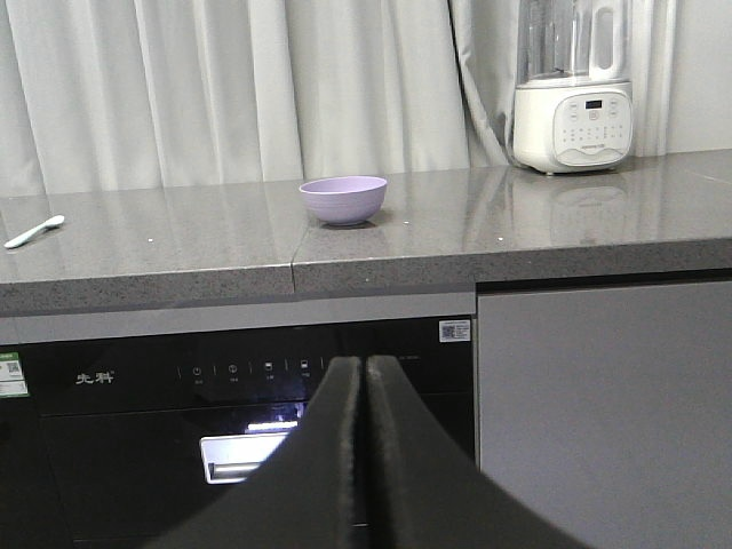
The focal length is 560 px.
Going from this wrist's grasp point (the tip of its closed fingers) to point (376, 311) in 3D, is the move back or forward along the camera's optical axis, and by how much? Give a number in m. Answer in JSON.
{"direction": "forward", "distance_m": 0.610}

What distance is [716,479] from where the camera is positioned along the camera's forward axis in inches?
31.60

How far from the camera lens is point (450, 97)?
4.121 ft

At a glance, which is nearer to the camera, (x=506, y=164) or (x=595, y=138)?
(x=595, y=138)

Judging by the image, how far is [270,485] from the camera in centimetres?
7.1

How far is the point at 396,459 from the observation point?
79 mm

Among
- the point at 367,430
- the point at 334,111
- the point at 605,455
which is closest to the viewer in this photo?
the point at 367,430

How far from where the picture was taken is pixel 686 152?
1.262 metres

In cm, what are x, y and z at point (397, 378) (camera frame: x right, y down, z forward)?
(0.6, 2.3, 10.6)

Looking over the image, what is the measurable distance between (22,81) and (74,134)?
149mm

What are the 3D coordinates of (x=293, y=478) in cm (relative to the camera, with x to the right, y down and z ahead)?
(-0.9, 2.8, 7.3)

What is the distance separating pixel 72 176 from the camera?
133.0 cm

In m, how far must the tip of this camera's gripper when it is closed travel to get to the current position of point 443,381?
0.665

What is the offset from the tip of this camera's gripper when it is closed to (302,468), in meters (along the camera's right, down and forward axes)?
(-0.008, -0.002, -0.045)

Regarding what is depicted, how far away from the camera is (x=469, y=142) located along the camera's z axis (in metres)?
1.297

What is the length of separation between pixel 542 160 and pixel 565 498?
0.608 metres

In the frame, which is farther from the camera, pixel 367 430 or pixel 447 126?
pixel 447 126

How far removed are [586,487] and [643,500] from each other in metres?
0.086

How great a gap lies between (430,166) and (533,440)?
27.58 inches

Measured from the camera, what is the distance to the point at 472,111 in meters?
1.269

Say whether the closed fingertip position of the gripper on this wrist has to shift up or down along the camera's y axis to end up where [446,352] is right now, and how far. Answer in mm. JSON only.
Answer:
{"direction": "down", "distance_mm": 97}

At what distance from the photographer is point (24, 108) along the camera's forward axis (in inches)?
50.61

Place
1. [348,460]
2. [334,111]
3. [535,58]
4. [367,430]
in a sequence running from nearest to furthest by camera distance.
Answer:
[348,460] → [367,430] → [535,58] → [334,111]

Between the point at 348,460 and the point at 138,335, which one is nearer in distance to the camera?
the point at 348,460

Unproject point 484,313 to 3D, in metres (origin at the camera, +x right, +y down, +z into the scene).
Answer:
(0.153, 0.074, 0.729)

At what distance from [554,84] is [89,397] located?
93.6 centimetres

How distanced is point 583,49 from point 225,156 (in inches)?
30.80
